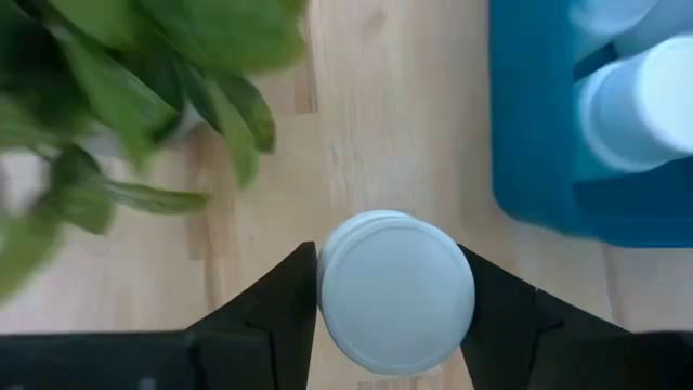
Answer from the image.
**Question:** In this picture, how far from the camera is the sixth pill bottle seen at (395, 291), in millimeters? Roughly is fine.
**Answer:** 78 millimeters.

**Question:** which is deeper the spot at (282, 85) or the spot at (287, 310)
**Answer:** The spot at (282, 85).

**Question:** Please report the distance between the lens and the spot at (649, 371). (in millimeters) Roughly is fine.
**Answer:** 40 millimeters.

